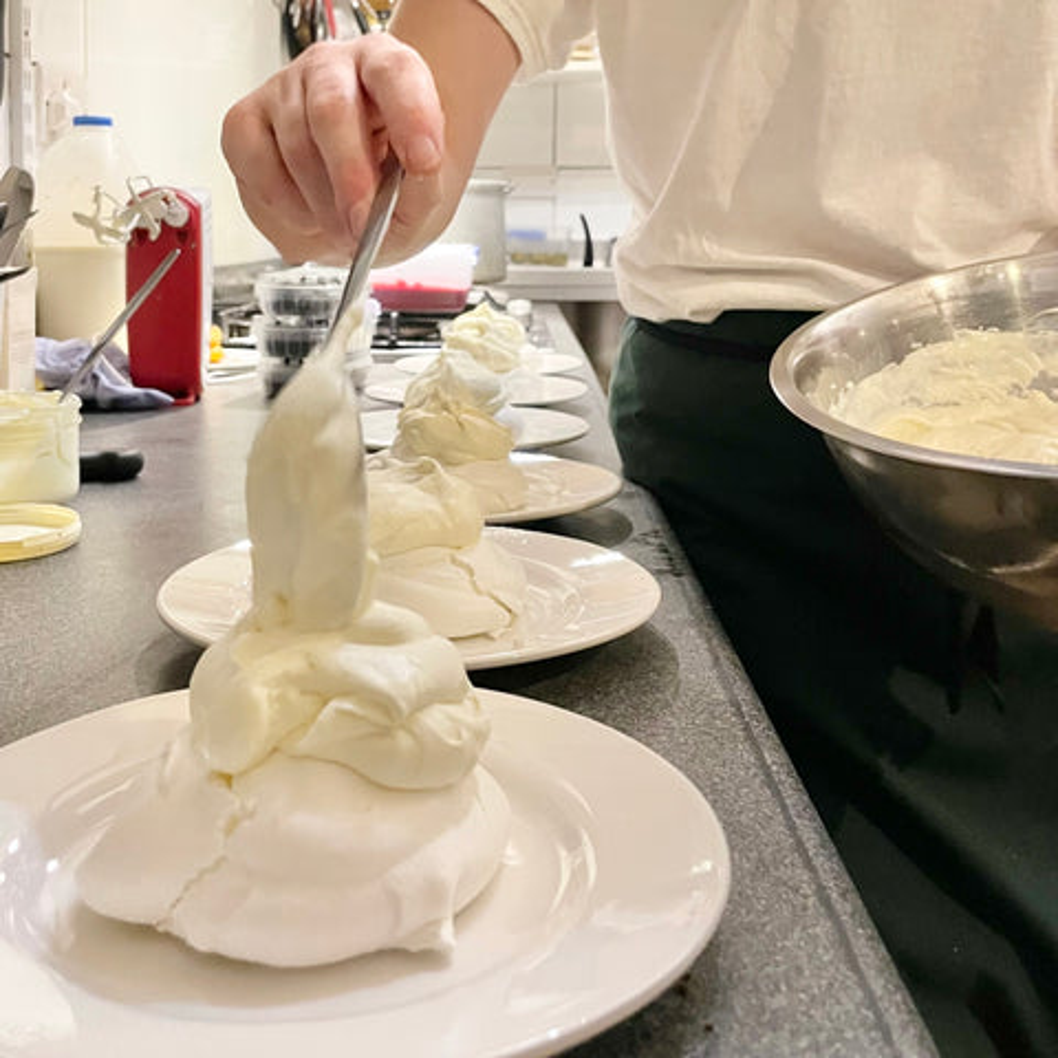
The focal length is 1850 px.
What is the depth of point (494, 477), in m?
1.024
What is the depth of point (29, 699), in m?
0.798
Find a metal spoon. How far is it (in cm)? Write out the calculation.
Position in the image: (364, 258)
Endpoints: (331, 355), (395, 155)
Span in pixels = sqrt((395 - 331)**2 + (355 - 155)**2) = 210 px
Physical span ~ 8.6 cm
Depth = focal length * physical span / span in pixels = 1850 * 8.6 / 210 = 75.8 cm
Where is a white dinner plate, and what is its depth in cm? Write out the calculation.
Position in the image: (545, 624)
Endpoints: (157, 598), (660, 598)
Span in pixels = 660 - 157 = 503 px
Physical span ~ 23.2 cm
Depth = focal length * physical span / span in pixels = 1850 * 23.2 / 503 = 85.3 cm
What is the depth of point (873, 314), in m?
0.936
